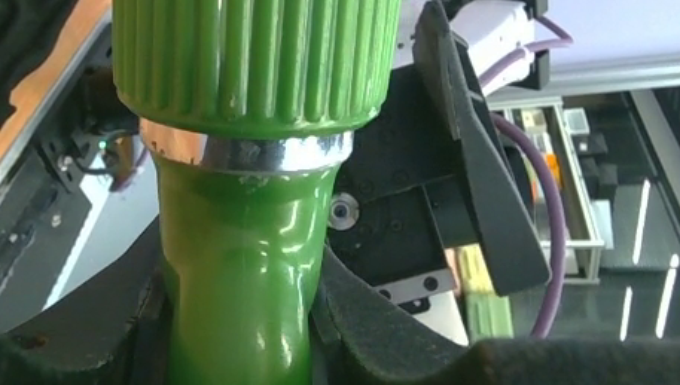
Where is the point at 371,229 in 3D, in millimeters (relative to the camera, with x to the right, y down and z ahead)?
(12, 15, 278)

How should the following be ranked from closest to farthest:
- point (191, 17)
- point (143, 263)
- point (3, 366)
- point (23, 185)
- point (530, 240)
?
1. point (3, 366)
2. point (191, 17)
3. point (143, 263)
4. point (530, 240)
5. point (23, 185)

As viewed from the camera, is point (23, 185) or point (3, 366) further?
point (23, 185)

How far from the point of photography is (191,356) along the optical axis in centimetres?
8.5

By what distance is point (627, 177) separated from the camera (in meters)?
4.898

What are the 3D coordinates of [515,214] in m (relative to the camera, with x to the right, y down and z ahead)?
(0.062, 0.007, 0.248)

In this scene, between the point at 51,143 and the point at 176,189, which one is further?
the point at 51,143

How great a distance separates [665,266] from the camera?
456.4 centimetres

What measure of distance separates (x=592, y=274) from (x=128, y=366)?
4981 millimetres

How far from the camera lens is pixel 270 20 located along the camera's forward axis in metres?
0.073

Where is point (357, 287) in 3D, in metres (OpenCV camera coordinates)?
(0.002, 0.014, 0.096)

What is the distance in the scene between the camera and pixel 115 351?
61mm

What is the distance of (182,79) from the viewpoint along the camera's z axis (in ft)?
0.245

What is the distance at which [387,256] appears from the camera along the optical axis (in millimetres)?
279

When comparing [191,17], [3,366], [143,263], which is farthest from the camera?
[143,263]

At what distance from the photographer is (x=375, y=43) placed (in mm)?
81

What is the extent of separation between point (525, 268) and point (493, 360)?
0.748 ft

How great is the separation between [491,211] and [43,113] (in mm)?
421

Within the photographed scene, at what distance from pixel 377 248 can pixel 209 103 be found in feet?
0.684

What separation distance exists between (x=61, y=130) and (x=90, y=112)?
0.124 ft

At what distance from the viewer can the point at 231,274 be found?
85mm

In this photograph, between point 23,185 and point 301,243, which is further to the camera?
point 23,185

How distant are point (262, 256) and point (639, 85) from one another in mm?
930
